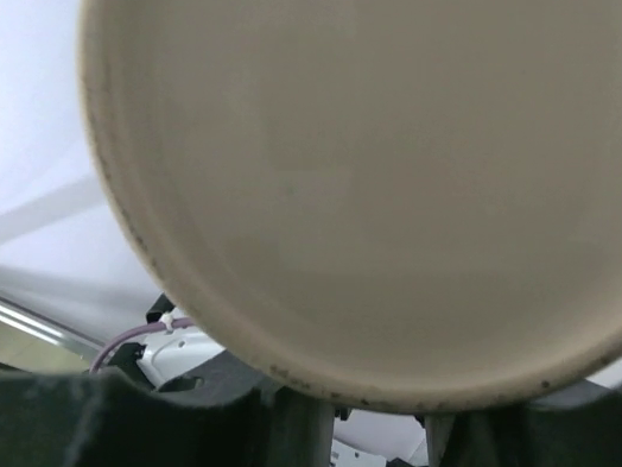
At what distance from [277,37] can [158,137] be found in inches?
0.88

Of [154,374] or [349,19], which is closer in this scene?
[349,19]

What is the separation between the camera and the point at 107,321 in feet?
3.080

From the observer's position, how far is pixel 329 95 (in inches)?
2.93

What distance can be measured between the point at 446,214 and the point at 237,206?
0.031 metres

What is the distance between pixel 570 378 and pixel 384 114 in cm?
4.5

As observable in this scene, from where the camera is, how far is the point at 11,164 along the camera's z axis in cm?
86.3

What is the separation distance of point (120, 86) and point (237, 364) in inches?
1.77

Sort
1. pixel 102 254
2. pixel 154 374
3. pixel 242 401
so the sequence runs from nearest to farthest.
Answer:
pixel 242 401, pixel 154 374, pixel 102 254

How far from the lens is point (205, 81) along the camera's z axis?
0.251 ft

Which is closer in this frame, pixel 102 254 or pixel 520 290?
pixel 520 290

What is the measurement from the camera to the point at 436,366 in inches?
2.86

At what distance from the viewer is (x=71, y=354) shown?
999 mm

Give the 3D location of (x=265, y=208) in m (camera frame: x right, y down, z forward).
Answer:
(-0.006, -0.004, 0.077)

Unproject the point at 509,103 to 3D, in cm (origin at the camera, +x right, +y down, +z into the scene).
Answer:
(2.8, -1.9, 7.0)

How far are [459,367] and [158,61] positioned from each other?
6.1cm

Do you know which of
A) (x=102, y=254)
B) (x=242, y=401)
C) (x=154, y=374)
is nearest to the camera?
(x=242, y=401)

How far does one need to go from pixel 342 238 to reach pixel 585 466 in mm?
45

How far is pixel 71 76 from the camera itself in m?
0.787

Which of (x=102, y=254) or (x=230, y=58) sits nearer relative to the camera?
(x=230, y=58)

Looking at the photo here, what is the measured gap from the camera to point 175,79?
77 millimetres

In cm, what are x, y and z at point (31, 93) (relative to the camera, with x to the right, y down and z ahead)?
(-40.6, -20.7, 81.0)

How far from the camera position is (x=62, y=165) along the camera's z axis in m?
0.846
